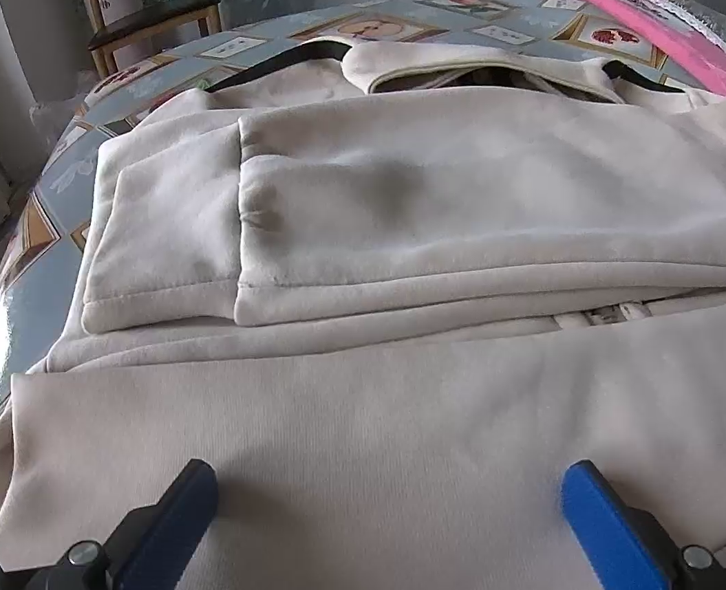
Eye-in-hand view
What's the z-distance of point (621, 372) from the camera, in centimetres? That's 11.9 cm.
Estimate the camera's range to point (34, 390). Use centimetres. The camera is 11.7 cm from point (34, 390).
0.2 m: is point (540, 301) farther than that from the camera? no
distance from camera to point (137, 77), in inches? Somewhere near 14.5 in.
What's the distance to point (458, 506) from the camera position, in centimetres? Roughly 10.0 cm from the viewpoint.
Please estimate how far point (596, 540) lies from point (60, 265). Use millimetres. About 255 mm.
